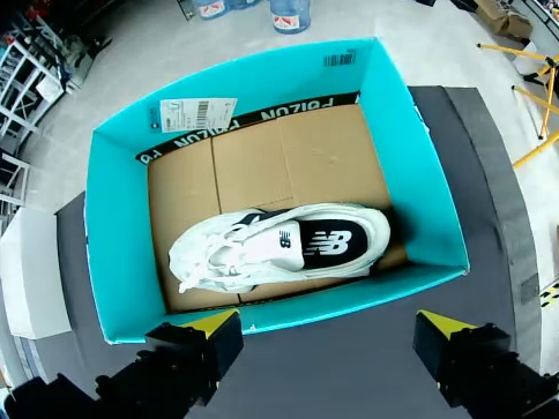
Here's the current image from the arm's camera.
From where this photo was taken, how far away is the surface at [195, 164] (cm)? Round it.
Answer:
The camera sees the surface at [195, 164] at a depth of 39 centimeters.
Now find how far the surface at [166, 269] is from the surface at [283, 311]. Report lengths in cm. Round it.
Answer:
Measured point to point, the surface at [283, 311] and the surface at [166, 269] are 23 centimeters apart.
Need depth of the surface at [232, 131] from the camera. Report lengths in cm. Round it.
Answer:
Measured from the camera, the surface at [232, 131] is 39 centimeters away.
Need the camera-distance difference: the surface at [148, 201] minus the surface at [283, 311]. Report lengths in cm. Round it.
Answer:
Taking the surface at [283, 311] as the reference, the surface at [148, 201] is farther away by 16 centimeters.
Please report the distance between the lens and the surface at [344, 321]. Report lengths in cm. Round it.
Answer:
The surface at [344, 321] is at a depth of 31 centimeters.
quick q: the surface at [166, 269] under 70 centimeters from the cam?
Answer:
Yep.
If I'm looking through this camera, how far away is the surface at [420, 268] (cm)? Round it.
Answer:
The distance from the camera to the surface at [420, 268] is 24 centimeters.
